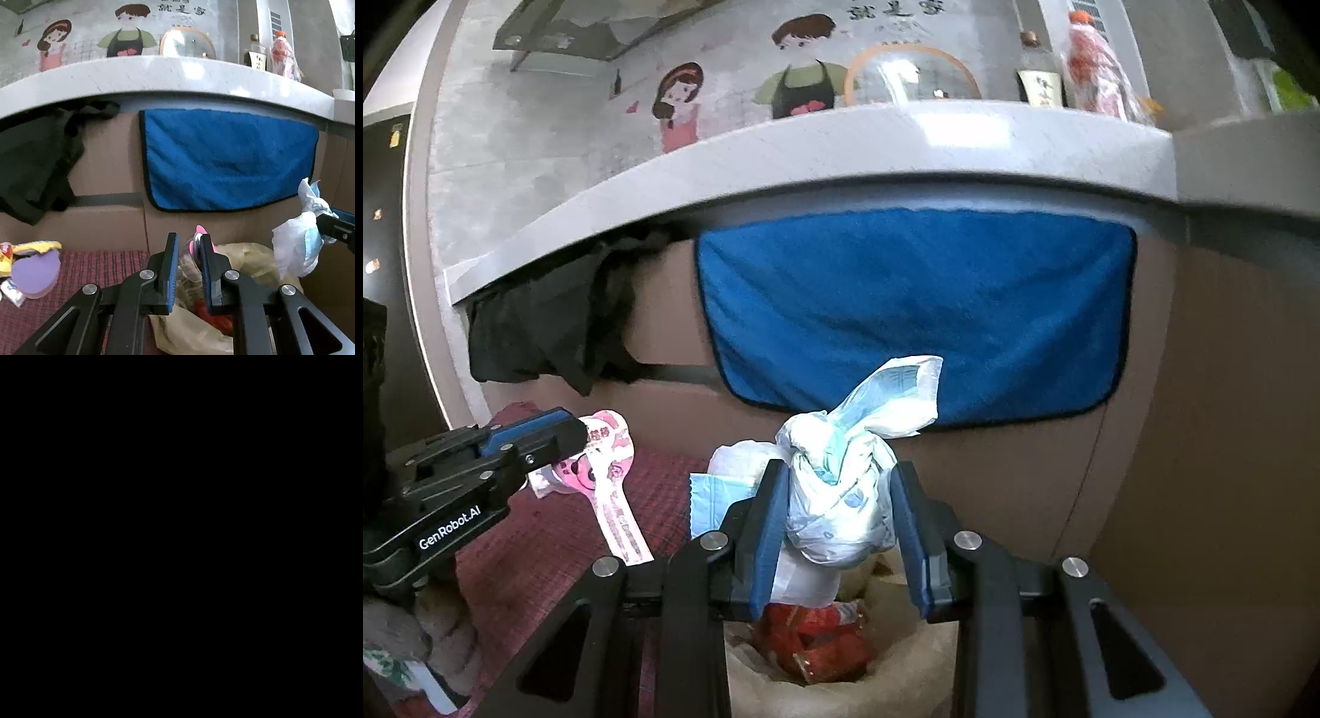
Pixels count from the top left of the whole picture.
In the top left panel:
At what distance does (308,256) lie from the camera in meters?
0.123

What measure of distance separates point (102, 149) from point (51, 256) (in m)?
0.208

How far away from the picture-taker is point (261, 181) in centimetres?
32.0

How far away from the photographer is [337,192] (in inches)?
12.19

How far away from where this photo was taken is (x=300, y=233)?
0.435 feet

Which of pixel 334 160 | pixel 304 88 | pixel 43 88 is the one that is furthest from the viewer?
pixel 334 160

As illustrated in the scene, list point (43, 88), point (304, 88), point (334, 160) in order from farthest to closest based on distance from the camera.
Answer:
point (334, 160) → point (304, 88) → point (43, 88)

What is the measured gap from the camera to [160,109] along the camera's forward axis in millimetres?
262

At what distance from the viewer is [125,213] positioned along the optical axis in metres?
0.312

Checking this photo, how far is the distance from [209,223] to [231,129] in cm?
18.0

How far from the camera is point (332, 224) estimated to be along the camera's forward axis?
123 mm

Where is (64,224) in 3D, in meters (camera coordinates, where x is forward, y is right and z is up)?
(0.300, -0.219, -0.087)

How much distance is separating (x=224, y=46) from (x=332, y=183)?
2.571 ft

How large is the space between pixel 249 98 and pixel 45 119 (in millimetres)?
317

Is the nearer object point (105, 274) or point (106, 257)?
point (105, 274)

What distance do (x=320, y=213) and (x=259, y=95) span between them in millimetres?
202

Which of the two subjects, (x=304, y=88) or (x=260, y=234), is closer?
(x=304, y=88)

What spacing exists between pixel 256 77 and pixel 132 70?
0.610 ft

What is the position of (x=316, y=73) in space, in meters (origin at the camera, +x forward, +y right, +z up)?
(0.510, 0.555, 0.441)

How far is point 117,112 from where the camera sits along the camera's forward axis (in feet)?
0.815

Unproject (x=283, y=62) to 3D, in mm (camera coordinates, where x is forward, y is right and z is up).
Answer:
(471, 352, 404)

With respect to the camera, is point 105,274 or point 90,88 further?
point 105,274

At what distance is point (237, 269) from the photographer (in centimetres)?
30.5
